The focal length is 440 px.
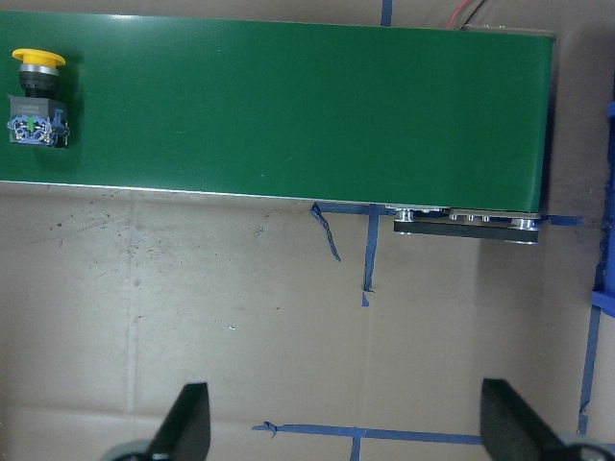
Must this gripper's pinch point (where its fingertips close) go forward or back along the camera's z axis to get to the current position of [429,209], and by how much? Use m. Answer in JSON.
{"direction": "forward", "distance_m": 0.233}

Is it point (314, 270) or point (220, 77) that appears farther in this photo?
point (314, 270)

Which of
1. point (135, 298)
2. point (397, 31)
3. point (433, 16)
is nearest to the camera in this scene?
point (397, 31)

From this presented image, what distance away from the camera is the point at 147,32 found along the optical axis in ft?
1.26

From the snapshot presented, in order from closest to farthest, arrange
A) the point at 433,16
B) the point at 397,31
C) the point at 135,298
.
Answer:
the point at 397,31 → the point at 433,16 → the point at 135,298

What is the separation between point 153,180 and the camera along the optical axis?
0.39 meters

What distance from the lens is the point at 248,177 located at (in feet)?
1.28

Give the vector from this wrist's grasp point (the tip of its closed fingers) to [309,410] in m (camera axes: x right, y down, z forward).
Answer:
(-0.015, 0.138, 0.320)

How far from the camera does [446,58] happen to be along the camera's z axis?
14.99 inches

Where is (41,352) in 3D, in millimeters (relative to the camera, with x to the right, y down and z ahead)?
(-296, 137, 481)

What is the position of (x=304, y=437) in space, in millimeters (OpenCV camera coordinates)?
(-10, 228, 482)

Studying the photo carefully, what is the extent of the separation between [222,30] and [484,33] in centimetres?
22.5

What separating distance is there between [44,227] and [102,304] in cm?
10.3

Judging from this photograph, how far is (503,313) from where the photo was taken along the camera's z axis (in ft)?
1.53

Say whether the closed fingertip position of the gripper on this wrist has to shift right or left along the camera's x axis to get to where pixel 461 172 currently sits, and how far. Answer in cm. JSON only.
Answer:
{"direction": "right", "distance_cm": 11.9}

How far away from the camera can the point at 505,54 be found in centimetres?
38.0

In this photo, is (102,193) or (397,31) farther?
(102,193)

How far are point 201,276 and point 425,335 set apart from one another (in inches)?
9.68

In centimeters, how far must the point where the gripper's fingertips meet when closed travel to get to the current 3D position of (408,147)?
27.2

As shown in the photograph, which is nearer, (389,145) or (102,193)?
(389,145)

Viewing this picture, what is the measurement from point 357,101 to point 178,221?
22.4 centimetres

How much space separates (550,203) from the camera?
457mm

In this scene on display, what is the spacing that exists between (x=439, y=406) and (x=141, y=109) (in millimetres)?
421

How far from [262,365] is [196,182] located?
212mm

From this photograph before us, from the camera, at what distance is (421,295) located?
46.8cm

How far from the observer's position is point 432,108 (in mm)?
385

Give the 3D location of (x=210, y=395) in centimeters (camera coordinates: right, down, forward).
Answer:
(-11.1, 18.2, 48.1)
